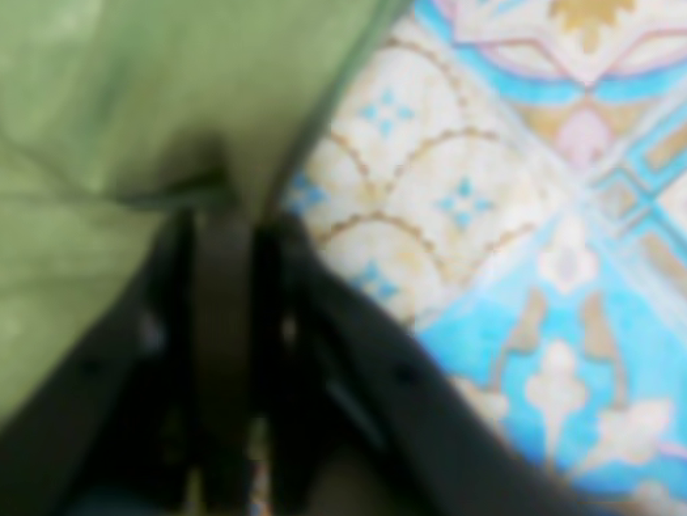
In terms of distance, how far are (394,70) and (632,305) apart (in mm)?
73

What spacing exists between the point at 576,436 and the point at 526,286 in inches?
1.36

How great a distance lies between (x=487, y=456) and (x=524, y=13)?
0.123 m

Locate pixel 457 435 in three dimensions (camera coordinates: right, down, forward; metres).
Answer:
(0.011, 0.018, 0.075)

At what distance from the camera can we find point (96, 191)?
16.1 centimetres

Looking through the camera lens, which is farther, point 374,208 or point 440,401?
point 374,208

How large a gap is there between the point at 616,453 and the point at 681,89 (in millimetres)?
78

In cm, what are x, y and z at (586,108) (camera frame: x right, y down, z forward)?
(5.1, -3.2, 16.6)

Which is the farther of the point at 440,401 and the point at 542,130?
the point at 542,130

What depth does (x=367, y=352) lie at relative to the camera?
0.088 metres

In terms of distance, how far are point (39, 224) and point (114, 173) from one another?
0.026 m

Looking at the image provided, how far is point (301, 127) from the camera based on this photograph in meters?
0.154

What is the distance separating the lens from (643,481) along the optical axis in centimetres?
16.1

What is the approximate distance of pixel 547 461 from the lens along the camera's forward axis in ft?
0.539

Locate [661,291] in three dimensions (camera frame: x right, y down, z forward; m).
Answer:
(0.066, 0.008, 0.162)

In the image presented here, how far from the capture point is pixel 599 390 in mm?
164

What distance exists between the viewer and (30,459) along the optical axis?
2.62 inches

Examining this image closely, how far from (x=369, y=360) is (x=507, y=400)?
0.291ft

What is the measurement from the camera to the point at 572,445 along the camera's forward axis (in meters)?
0.164

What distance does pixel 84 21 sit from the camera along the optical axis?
16.0 centimetres
